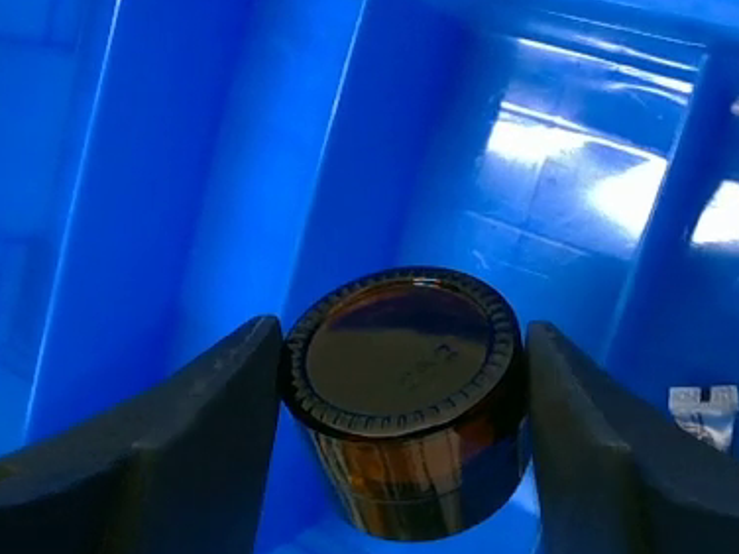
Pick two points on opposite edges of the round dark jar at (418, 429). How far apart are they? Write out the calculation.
True span ≈ 5.1 cm
Endpoints: (379, 273), (445, 536)
Span in the image = √((445 − 379)² + (536 − 273)²) = 271 px
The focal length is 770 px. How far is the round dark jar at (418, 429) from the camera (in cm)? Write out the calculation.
Distance = focal length × true span ÷ span in the image = 770 × 5.1 ÷ 271 = 14.5 cm
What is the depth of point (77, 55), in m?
0.31
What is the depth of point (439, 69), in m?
0.23
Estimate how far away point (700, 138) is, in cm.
19.1
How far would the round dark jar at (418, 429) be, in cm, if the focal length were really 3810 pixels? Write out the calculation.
Distance = focal length × true span ÷ span in the image = 3810 × 5.1 ÷ 271 = 71.7 cm
